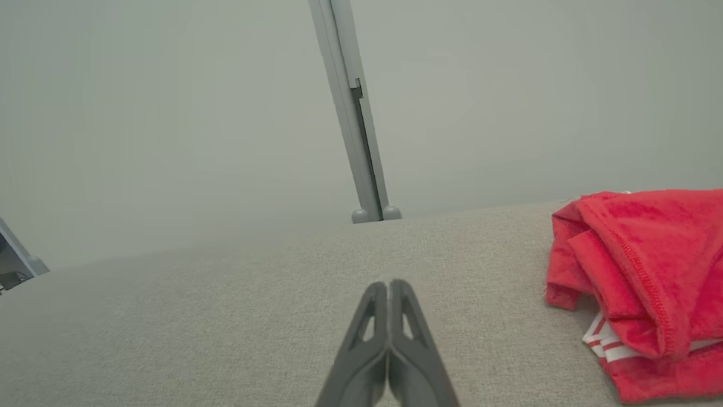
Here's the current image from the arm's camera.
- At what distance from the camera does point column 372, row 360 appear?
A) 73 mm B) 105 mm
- A
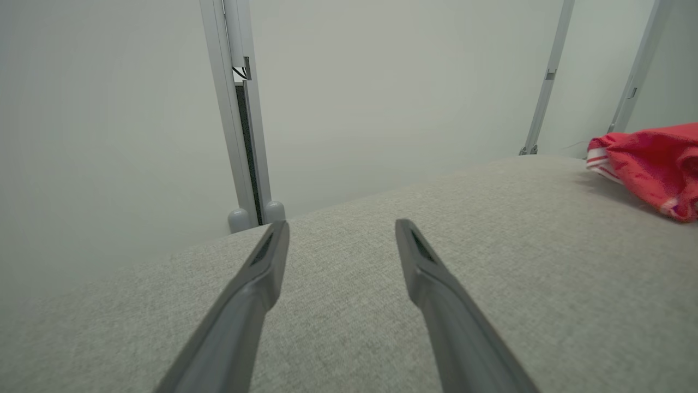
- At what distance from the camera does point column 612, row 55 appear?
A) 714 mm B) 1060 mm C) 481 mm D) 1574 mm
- B
